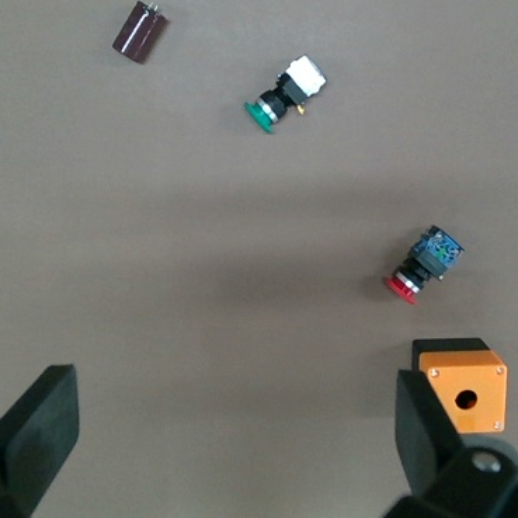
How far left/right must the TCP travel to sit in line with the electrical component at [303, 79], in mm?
39 millimetres to the right

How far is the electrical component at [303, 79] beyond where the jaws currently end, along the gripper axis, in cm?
36.4 centimetres

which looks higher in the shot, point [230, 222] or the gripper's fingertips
point [230, 222]

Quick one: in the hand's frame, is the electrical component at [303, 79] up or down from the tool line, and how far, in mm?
116 millimetres up

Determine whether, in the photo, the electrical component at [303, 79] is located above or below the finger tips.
above

